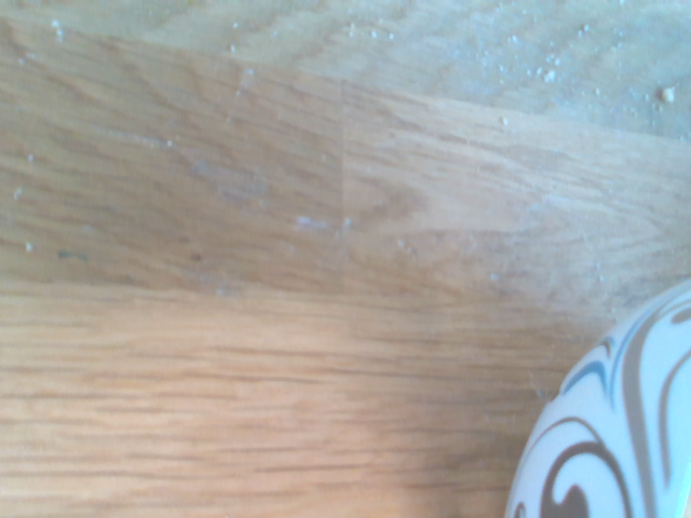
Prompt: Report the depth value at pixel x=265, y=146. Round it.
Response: Pixel x=265, y=146 sits about 13 centimeters away.

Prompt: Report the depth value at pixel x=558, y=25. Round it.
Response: Pixel x=558, y=25 sits about 17 centimeters away.

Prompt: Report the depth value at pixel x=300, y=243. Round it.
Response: Pixel x=300, y=243 sits about 13 centimeters away.

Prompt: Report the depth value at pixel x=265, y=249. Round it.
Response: Pixel x=265, y=249 sits about 13 centimeters away.

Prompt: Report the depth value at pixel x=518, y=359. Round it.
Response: Pixel x=518, y=359 sits about 15 centimeters away.

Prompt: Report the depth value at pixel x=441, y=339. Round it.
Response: Pixel x=441, y=339 sits about 14 centimeters away.

